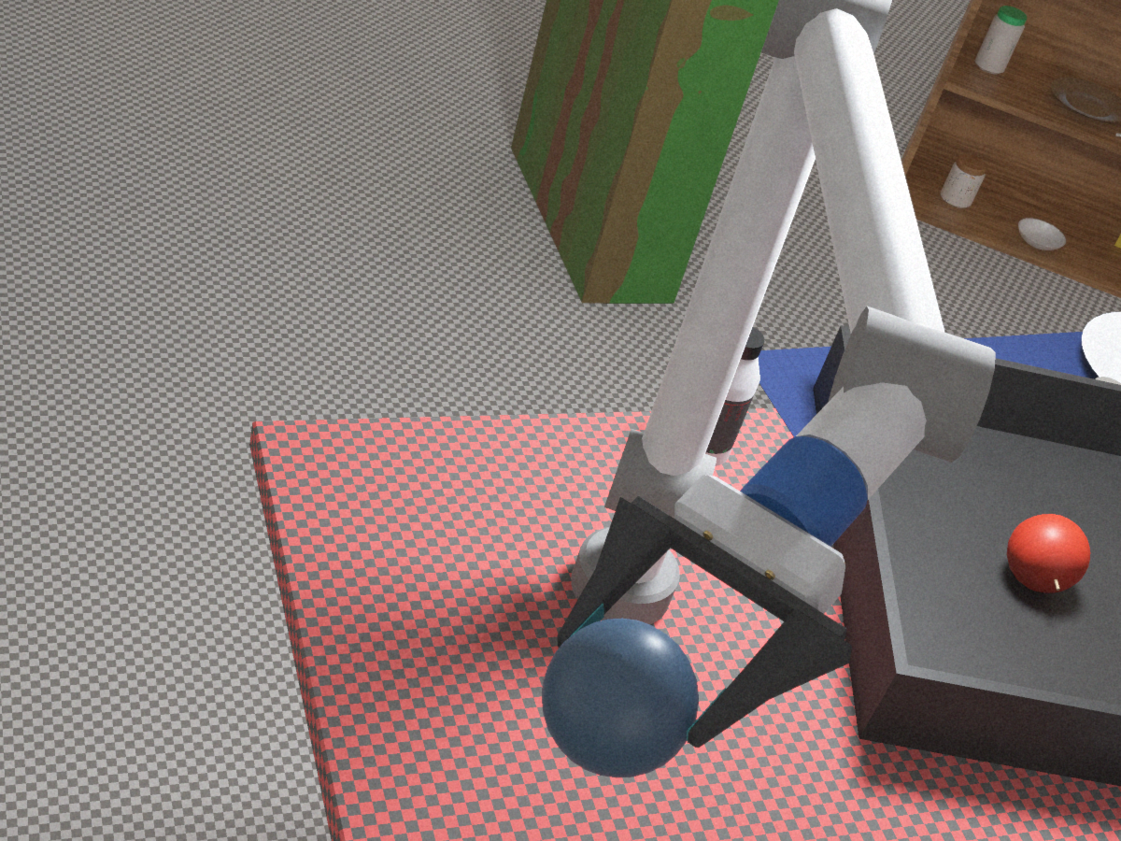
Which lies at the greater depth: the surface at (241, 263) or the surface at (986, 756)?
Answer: The surface at (241, 263)
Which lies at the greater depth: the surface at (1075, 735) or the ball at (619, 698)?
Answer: The surface at (1075, 735)
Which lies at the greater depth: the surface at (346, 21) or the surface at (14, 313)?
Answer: The surface at (346, 21)
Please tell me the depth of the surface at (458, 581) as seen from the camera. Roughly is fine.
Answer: 115 cm
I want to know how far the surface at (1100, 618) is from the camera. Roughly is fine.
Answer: 128 cm
